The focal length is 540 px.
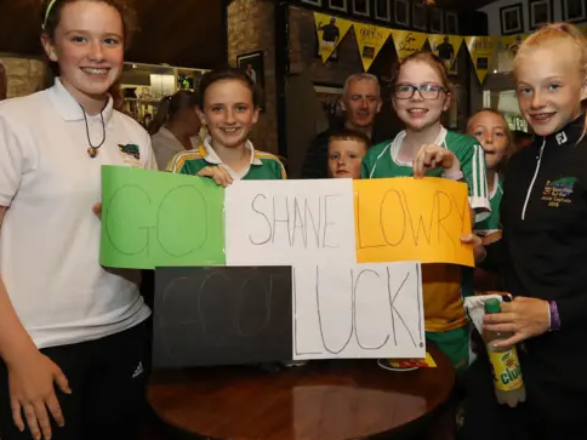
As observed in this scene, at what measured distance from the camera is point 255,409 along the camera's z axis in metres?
1.16

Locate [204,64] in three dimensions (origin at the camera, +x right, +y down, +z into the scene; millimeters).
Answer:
(-1102, -1924, 6665)

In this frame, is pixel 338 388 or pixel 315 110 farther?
pixel 315 110

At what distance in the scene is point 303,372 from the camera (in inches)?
52.2

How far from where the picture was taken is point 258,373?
1324mm

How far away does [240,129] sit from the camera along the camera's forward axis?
1.83m

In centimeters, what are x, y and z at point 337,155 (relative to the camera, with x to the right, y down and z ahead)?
(19, -27, 225)

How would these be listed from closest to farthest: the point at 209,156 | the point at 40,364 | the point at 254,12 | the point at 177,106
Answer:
1. the point at 40,364
2. the point at 209,156
3. the point at 177,106
4. the point at 254,12

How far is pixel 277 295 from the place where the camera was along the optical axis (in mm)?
1305

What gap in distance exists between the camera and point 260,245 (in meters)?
1.35

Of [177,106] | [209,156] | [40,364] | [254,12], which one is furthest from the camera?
[254,12]

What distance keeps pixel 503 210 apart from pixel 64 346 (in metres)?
1.11

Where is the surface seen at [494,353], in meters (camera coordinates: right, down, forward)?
(0.47, 0.31, 1.26)

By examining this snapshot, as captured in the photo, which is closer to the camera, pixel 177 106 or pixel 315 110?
pixel 177 106

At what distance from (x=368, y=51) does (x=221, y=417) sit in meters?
4.61

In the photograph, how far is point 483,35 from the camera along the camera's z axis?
6886 millimetres

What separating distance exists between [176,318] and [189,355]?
0.09m

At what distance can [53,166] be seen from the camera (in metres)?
1.20

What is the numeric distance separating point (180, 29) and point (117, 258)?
554cm

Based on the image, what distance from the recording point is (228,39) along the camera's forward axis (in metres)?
5.41

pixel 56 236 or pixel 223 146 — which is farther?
pixel 223 146

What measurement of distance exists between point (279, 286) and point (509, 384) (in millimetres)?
586

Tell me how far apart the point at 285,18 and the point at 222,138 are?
3523 mm
